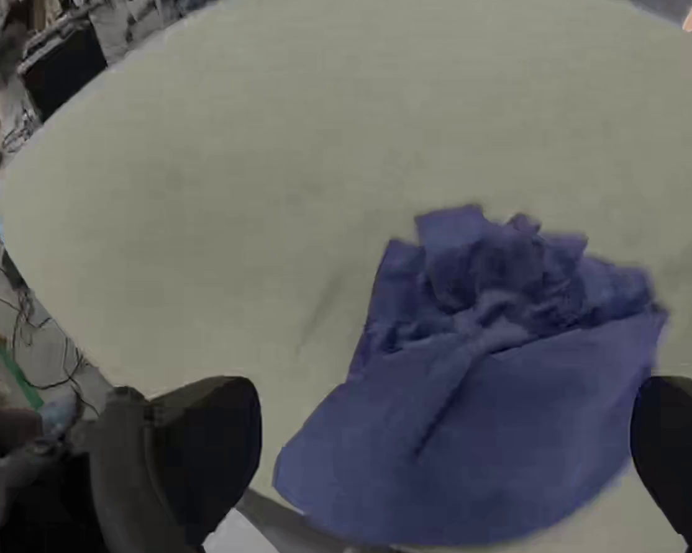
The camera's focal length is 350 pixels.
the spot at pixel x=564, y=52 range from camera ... 439 millimeters
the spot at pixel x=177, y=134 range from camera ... 393 millimeters
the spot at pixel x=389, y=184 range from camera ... 320 millimeters
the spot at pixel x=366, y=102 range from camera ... 385 millimeters
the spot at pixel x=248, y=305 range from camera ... 277 millimeters
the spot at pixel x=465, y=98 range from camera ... 376 millimeters
